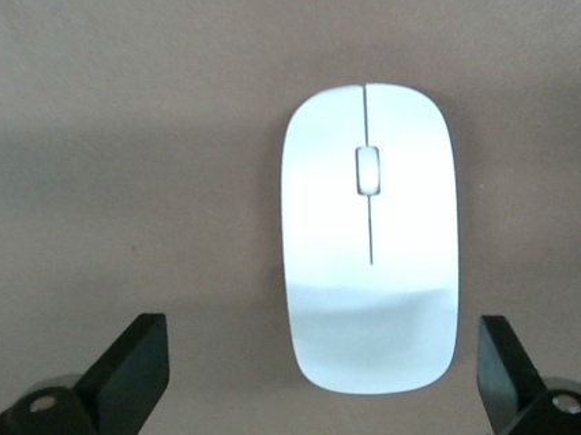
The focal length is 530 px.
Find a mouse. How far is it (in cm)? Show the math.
Pixel: (368, 160)
Opposite edges: (369, 83), (369, 393)
Size in the image = 393 − 83 = 310 px
True size ≈ 10.4 cm
Depth = focal length × true size ÷ size in the image = 530 × 10.4 ÷ 310 = 17.8 cm
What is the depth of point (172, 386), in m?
0.202
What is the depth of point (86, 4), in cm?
18.1
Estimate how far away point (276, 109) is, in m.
0.186
